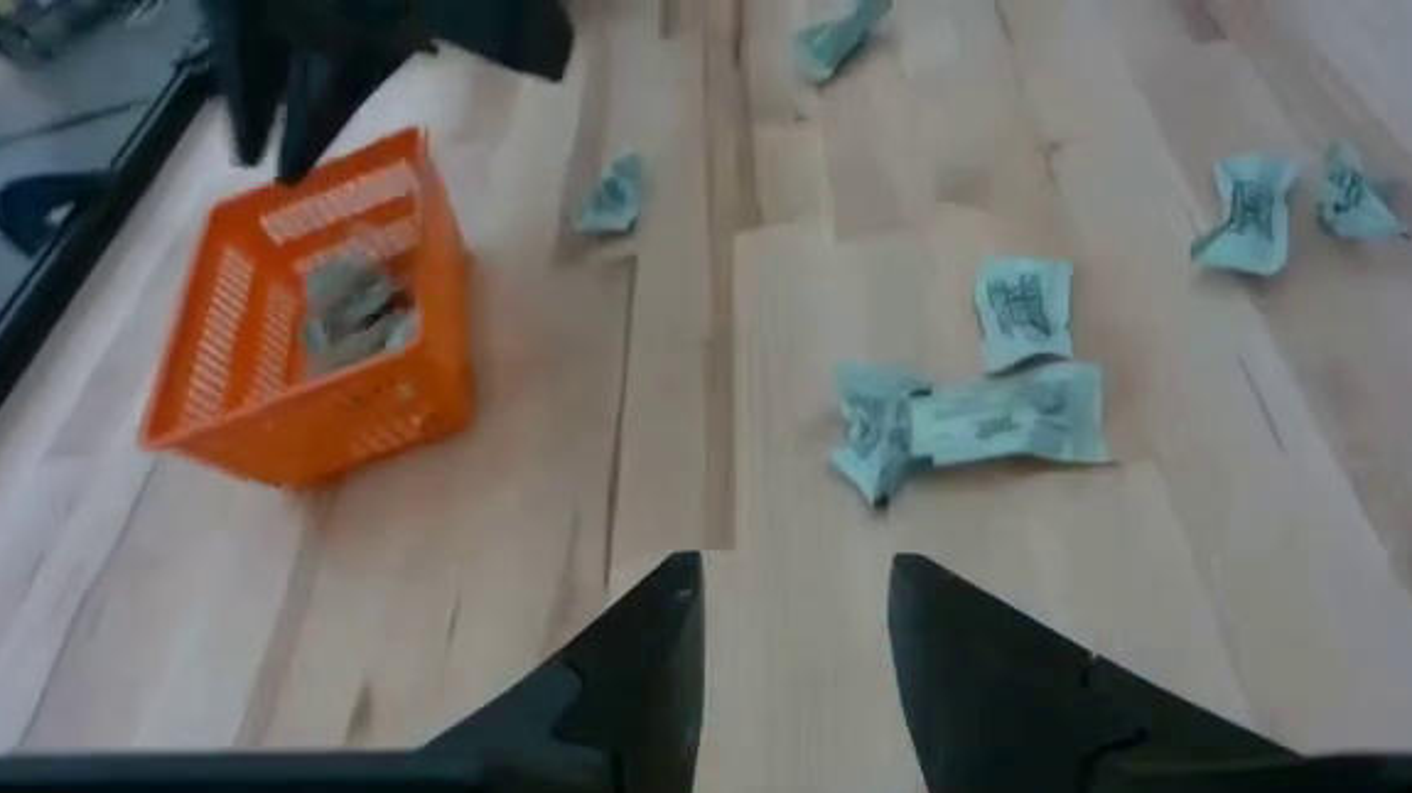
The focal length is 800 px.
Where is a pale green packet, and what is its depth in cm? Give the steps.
Position in the image: (1022, 286)
Edges: (978, 315), (1069, 315)
Size in pixels = 1069 − 978 = 91 px
Physical size ≈ 3.0 cm
Depth = focal length × physical size / size in pixels = 800 × 3.0 / 91 = 26.4 cm
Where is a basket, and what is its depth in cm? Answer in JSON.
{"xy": [286, 428], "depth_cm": 28.8}
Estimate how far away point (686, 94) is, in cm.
41.6
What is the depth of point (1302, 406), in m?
0.235
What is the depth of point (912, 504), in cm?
25.0
